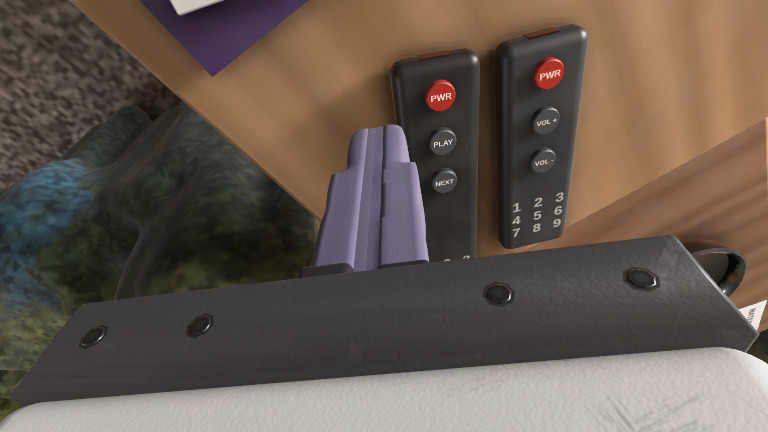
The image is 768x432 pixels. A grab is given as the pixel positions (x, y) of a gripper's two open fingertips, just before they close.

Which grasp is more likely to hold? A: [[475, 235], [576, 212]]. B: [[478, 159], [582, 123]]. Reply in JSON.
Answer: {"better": "B", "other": "off_balance"}

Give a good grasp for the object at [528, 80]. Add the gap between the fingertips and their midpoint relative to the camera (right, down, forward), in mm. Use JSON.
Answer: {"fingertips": [[477, 163], [582, 137]], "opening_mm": 69, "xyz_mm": [94, -42, 247]}

